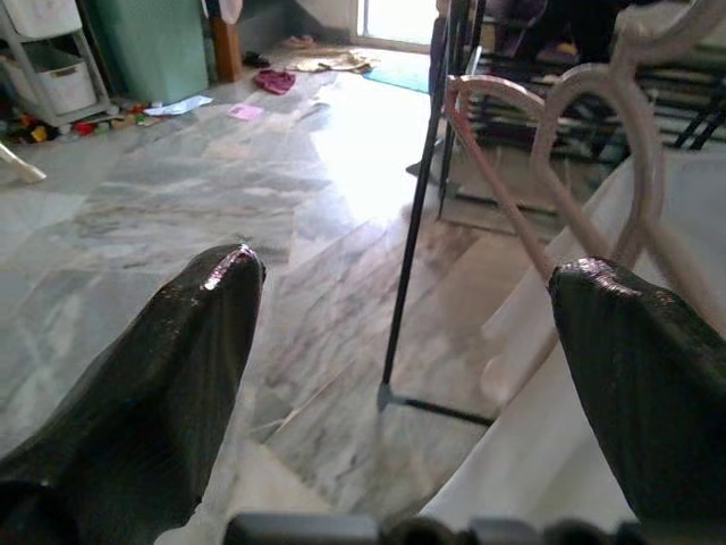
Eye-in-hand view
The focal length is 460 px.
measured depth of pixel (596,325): 82 millimetres.
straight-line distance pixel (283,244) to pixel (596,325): 1241 millimetres.
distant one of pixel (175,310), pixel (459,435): Pixel (459,435).
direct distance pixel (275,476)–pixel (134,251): 752 millimetres.
